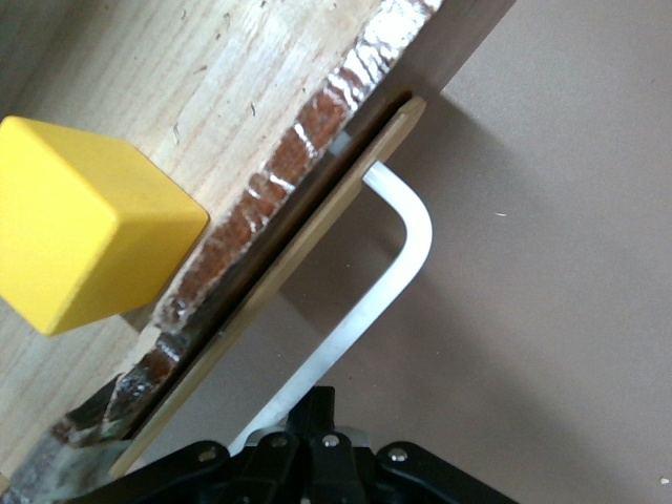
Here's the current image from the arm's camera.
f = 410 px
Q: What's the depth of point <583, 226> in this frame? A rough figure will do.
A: Approximately 24 cm
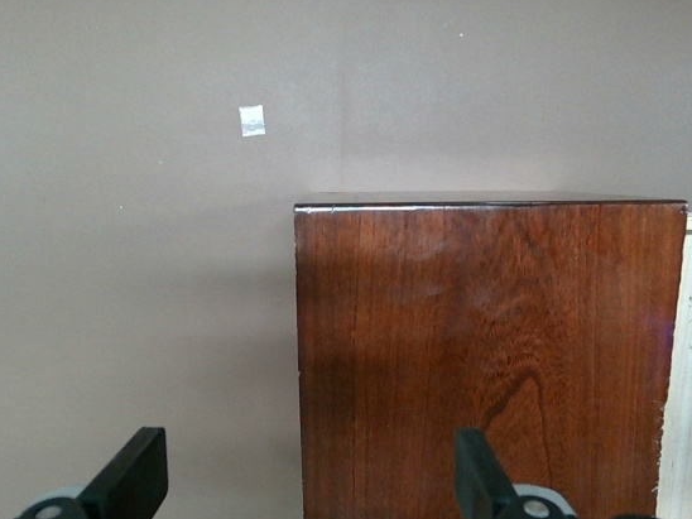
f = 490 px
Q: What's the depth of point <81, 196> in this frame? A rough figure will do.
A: Approximately 51 cm
